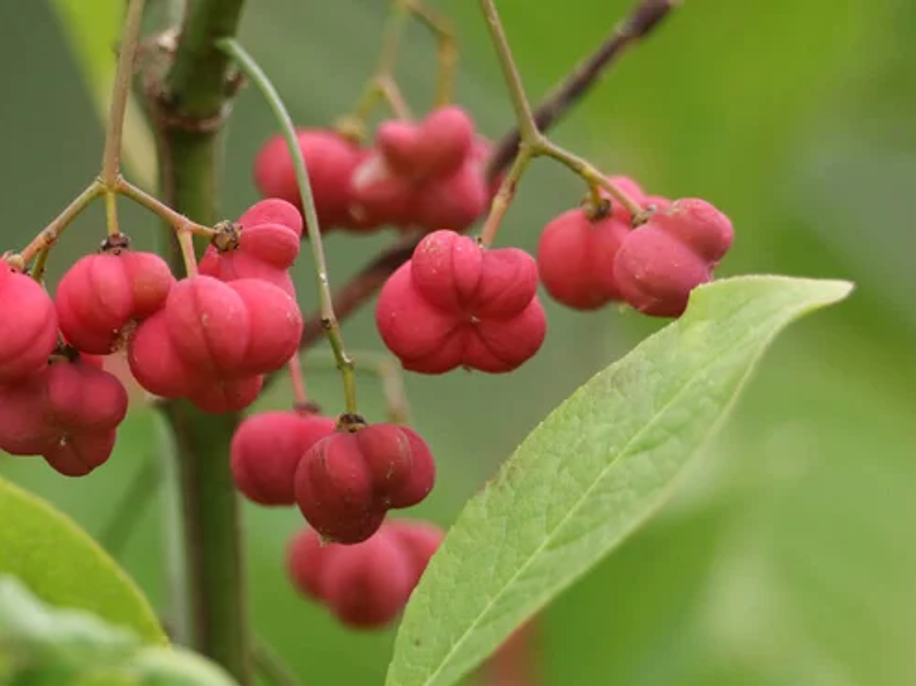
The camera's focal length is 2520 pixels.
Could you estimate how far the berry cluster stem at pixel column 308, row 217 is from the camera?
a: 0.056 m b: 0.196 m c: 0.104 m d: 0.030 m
b: 0.196 m
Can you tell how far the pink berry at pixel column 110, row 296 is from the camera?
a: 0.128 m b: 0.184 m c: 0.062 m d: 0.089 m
b: 0.184 m
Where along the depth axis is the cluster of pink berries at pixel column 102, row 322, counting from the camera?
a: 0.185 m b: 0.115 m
a: 0.185 m
